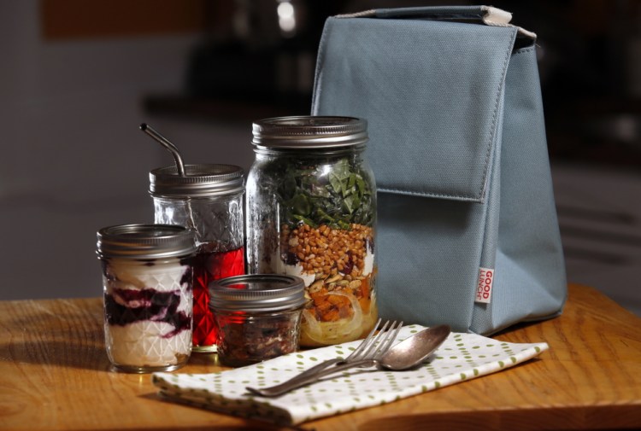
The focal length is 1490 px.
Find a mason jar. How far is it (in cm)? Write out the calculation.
Location: (315, 220)
Edge pixels: (296, 118), (339, 341)
Apparent size = √((339 − 296)² + (341 − 118)²) = 227 px
True size ≈ 17.3 cm
Distance = focal length × true size / apparent size = 1490 × 17.3 / 227 = 113.6 cm
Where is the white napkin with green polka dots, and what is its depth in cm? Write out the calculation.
Location: (344, 383)
Edge pixels: (166, 397), (545, 349)
Apparent size = √((545 − 166)² + (397 − 349)²) = 382 px
True size ≈ 26.9 cm
Distance = focal length × true size / apparent size = 1490 × 26.9 / 382 = 104.9 cm
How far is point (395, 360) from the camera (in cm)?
109.2
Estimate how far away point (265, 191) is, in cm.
114.3
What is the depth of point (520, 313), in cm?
121.7
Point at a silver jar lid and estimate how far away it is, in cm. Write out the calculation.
Location: (309, 132)
Edge pixels: (253, 133), (367, 131)
Apparent size = √((367 − 253)² + (133 − 131)²) = 114 px
True size ≈ 8.6 cm
Distance = focal length × true size / apparent size = 1490 × 8.6 / 114 = 112.4 cm
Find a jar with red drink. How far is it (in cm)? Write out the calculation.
Location: (209, 225)
Edge pixels: (197, 165), (214, 350)
Apparent size = √((214 − 197)² + (350 − 165)²) = 186 px
True size ≈ 14.2 cm
Distance = focal length × true size / apparent size = 1490 × 14.2 / 186 = 113.8 cm
